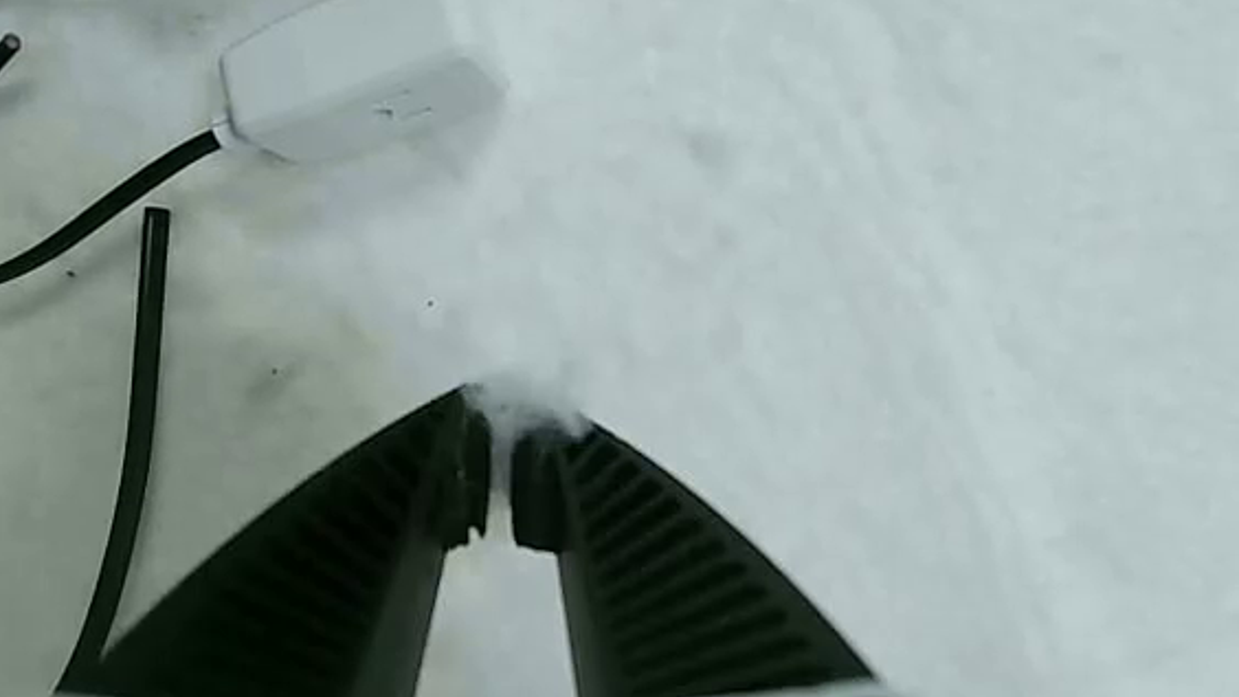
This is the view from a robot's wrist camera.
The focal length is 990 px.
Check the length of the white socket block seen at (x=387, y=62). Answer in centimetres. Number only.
5.0
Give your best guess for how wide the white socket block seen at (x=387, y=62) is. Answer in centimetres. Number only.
2.9
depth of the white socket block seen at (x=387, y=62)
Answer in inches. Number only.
7.1
